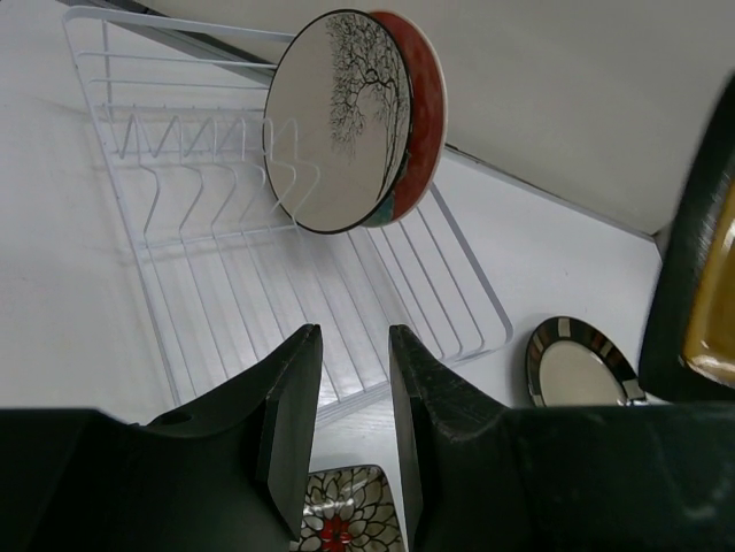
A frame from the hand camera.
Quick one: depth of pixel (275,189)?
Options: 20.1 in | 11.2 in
20.1 in
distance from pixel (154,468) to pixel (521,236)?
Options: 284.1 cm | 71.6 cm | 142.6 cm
71.6 cm
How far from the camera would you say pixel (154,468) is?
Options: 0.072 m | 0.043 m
0.043 m
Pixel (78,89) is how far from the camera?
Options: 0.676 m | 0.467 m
0.467 m
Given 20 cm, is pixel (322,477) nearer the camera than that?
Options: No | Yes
No
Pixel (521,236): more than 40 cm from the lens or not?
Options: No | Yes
Yes
